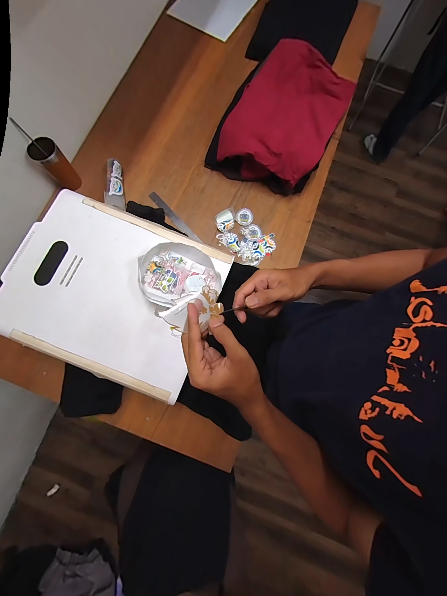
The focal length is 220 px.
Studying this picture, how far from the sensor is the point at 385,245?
1.638 meters

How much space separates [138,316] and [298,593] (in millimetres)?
1808

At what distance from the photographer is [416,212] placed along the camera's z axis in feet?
5.616

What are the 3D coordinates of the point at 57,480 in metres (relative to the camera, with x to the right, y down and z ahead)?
(-0.982, 1.084, 1.320)

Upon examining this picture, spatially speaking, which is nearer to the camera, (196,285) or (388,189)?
(196,285)

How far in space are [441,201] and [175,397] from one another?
96.22 inches

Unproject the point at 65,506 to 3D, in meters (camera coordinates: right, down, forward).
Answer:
(-0.905, 1.200, 1.276)

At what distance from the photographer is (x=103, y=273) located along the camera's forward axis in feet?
1.865

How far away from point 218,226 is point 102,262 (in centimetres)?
39.2

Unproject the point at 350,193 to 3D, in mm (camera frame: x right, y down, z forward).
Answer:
(993, -813, 1733)

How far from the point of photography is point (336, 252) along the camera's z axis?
5.371 feet

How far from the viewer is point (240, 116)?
752 millimetres

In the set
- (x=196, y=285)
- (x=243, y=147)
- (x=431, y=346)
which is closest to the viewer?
(x=431, y=346)

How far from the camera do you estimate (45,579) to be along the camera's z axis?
118.5cm

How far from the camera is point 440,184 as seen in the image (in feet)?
5.922

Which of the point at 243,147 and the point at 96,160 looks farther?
the point at 96,160

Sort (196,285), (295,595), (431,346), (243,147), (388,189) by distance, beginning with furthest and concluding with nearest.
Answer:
(388,189)
(295,595)
(243,147)
(196,285)
(431,346)

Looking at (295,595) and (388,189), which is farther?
(388,189)

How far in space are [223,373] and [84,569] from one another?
1855mm

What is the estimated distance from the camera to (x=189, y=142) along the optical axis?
82.6cm

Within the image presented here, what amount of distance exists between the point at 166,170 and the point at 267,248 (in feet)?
1.551

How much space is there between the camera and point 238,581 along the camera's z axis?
117.9 centimetres

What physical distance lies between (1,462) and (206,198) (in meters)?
1.817
